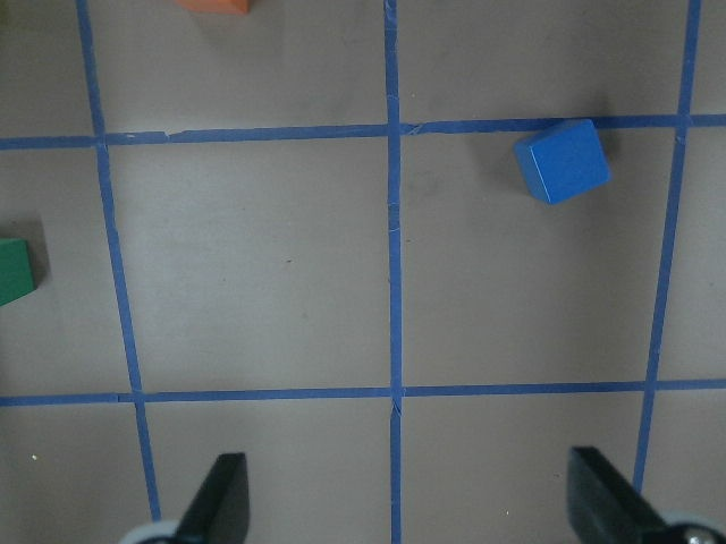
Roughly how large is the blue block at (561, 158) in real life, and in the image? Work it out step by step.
Actual size ≈ 5.3 cm
Opposite edges: (549, 128), (576, 194)
Size in pixels = sqrt((576 - 549)^2 + (194 - 128)^2) = 71 px
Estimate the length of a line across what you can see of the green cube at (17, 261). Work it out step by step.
Actual size ≈ 5.1 cm
Opposite edges: (17, 239), (17, 298)
Size in pixels = 298 - 239 = 59 px
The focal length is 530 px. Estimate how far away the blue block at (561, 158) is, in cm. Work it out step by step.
Distance = focal length * actual size / size in pixels = 530 * 5.3 / 71 = 39.6 cm
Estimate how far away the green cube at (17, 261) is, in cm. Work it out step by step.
Distance = focal length * actual size / size in pixels = 530 * 5.1 / 59 = 45.8 cm
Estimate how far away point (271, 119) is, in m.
0.436
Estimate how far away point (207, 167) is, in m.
0.446
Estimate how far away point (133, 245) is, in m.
0.464
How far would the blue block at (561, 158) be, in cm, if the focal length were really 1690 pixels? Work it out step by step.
Distance = focal length * actual size / size in pixels = 1690 * 5.3 / 71 = 126.2 cm
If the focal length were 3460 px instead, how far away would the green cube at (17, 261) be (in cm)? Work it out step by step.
Distance = focal length * actual size / size in pixels = 3460 * 5.1 / 59 = 299.1 cm
